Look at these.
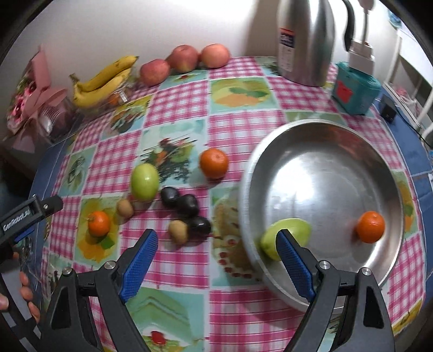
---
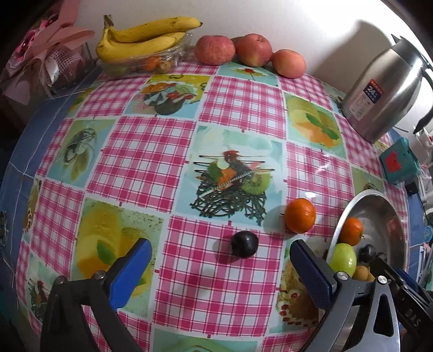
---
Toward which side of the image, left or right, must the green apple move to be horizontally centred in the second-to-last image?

right

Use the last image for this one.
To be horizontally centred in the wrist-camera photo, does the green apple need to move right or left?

left

